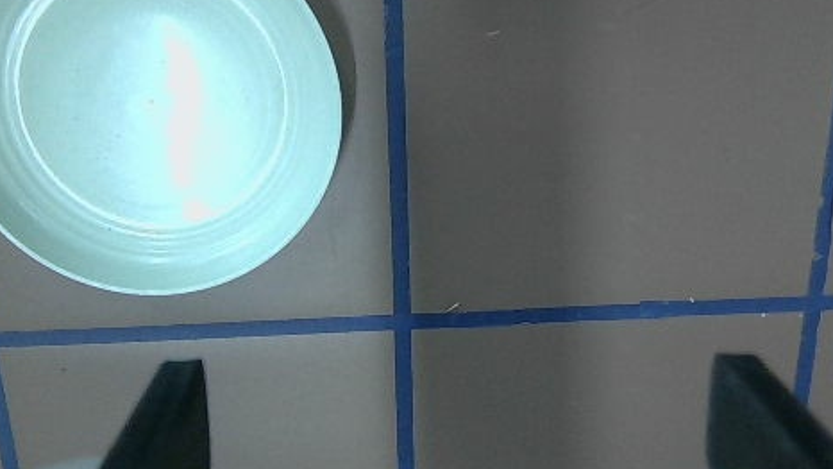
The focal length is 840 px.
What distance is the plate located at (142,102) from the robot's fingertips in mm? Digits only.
319

